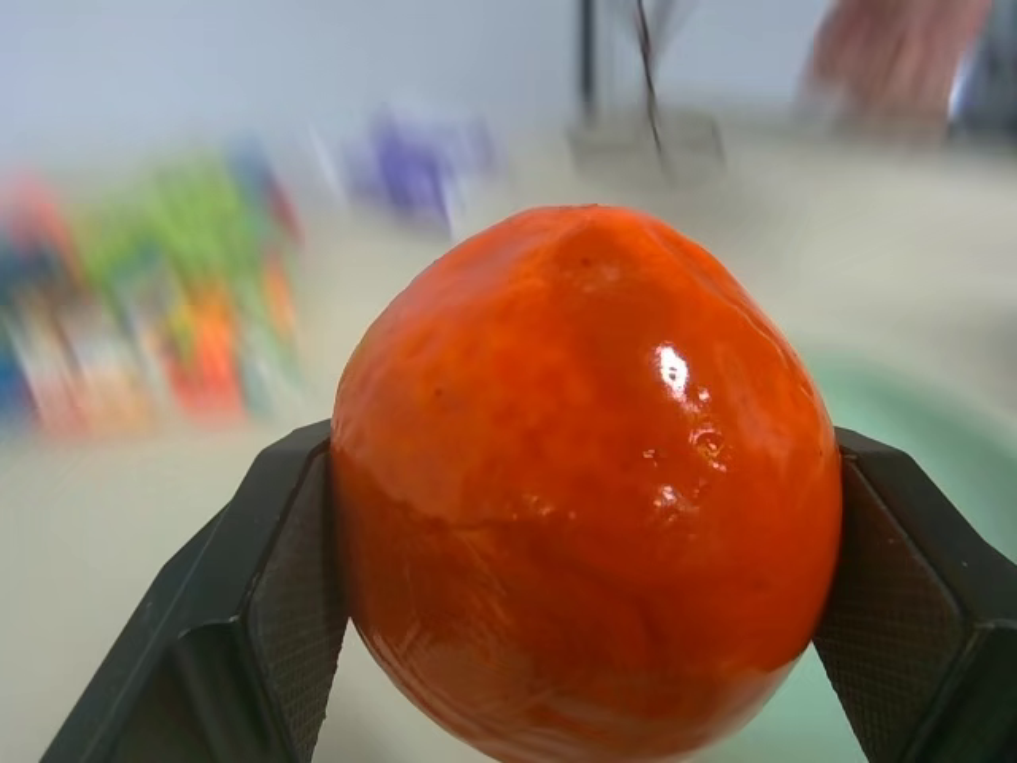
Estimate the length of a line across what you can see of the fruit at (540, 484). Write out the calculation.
True size ≈ 5.8 cm
Edges: (336, 484), (839, 484)
Apparent size = 839 − 336 = 503 px
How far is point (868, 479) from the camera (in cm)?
7.4
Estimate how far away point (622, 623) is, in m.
0.062
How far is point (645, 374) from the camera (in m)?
0.063
